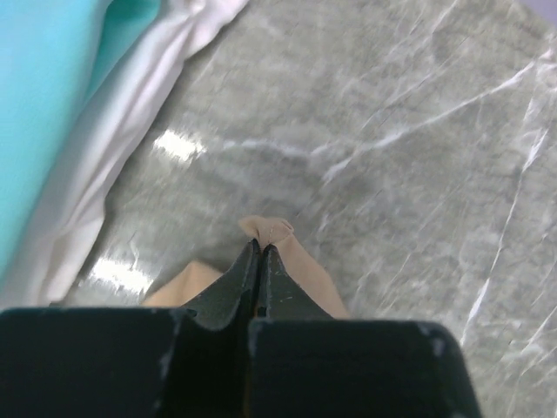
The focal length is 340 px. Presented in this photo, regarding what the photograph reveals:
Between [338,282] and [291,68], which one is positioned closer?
[291,68]

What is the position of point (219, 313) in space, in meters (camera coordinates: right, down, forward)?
(-0.013, 0.023, 0.075)

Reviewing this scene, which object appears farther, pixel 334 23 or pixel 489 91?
pixel 489 91

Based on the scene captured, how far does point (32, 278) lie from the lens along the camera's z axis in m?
0.153

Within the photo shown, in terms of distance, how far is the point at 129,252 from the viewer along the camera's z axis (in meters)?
0.196

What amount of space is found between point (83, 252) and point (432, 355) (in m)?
0.184

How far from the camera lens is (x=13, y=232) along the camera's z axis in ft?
0.407

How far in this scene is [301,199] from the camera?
0.685ft

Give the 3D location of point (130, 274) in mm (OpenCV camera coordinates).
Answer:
(-85, 37, 197)

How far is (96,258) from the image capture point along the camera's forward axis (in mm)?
193

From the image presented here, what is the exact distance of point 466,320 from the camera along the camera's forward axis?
0.792ft

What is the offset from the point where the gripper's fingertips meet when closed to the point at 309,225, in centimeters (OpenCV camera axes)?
(2.6, -0.9, 6.3)

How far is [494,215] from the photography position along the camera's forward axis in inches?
9.20

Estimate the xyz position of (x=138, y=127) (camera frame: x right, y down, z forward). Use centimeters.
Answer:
(-6.6, -4.0, 16.1)

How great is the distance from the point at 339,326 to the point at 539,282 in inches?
11.32

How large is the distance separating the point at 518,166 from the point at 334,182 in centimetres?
13.3

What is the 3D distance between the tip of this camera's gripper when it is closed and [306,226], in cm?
6.7

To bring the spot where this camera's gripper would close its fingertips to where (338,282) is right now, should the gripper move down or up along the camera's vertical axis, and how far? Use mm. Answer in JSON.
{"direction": "down", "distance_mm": 28}

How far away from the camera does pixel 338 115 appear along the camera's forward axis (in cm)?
20.6

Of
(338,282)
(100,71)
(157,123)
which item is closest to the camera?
(100,71)

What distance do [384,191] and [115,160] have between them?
6.15 inches

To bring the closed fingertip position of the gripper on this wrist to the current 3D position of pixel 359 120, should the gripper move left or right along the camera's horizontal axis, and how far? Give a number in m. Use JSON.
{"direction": "right", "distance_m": 0.057}

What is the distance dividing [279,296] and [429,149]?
0.573 ft

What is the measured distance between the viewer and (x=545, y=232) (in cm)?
24.3

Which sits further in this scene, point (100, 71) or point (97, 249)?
point (97, 249)

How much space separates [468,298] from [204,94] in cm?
22.3

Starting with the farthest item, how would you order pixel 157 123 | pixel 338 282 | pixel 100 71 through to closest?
pixel 338 282, pixel 157 123, pixel 100 71
